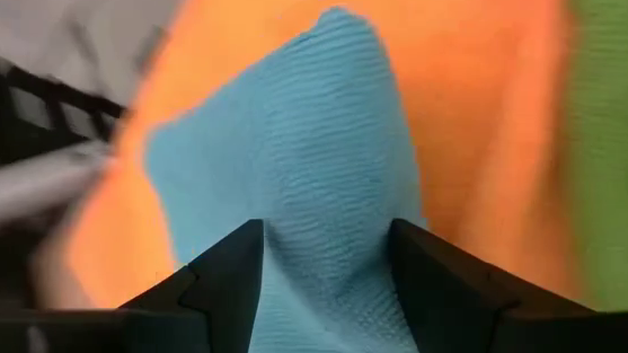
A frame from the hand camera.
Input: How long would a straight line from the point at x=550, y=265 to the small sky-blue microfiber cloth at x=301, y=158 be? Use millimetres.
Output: 79 mm
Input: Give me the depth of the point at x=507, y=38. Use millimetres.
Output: 125 mm
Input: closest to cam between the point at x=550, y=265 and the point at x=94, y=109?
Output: the point at x=550, y=265
